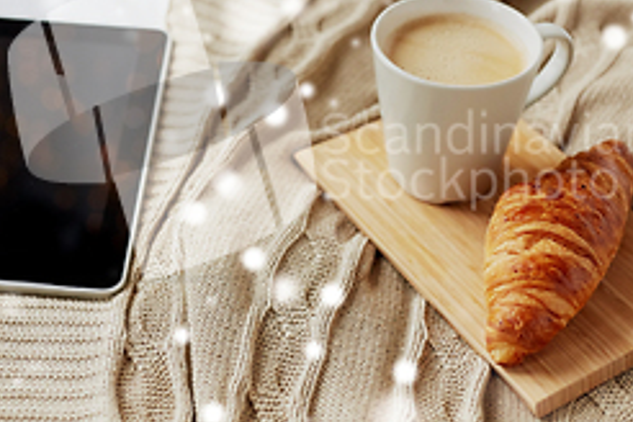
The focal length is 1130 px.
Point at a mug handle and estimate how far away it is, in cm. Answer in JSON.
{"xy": [551, 63], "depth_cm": 64.6}
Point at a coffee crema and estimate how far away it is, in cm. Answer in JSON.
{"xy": [454, 50], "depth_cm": 61.6}
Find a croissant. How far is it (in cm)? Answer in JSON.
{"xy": [554, 248], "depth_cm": 55.1}
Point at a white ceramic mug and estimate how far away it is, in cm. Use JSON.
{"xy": [459, 114], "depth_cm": 58.8}
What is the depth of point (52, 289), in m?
0.595
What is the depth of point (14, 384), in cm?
56.3
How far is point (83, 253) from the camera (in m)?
0.614
